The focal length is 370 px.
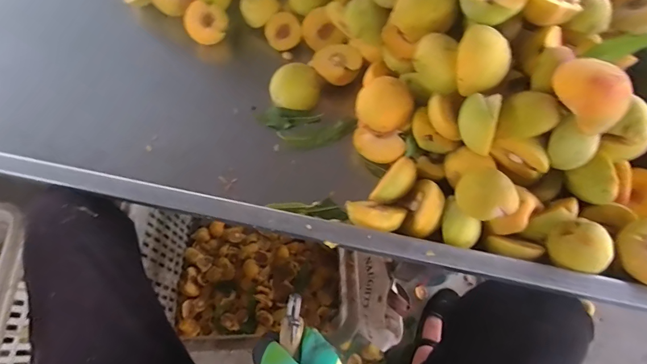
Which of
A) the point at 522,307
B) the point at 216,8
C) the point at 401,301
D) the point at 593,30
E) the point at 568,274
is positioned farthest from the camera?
the point at 401,301

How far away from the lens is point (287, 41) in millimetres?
538

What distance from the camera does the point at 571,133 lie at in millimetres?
349

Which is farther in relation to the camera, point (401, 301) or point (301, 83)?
point (401, 301)

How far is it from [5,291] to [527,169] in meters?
0.698

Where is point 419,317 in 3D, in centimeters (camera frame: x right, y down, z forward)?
(15.1, 21.2, 58.3)

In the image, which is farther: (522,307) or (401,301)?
(401,301)

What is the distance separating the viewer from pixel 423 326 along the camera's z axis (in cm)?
57.2

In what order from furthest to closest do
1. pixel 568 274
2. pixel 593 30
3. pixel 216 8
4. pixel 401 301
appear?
pixel 401 301 > pixel 216 8 > pixel 593 30 > pixel 568 274

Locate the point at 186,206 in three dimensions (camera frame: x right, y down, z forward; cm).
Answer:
(-14.6, 2.6, 39.7)

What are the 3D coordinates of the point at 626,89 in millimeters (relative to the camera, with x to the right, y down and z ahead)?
(262, -80, 322)

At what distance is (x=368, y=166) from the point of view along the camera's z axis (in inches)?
18.20

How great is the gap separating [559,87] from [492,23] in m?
0.093

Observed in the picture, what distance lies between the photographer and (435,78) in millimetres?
401

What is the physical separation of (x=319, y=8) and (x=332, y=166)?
8.38 inches

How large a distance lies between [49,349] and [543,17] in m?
0.596

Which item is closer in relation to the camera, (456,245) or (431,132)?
(456,245)

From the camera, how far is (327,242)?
0.377 m

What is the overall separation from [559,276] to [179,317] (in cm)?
66.0

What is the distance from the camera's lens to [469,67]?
1.199 ft

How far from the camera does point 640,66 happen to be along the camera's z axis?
18.36 inches

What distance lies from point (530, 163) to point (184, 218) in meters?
0.675

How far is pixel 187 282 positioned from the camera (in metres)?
0.752
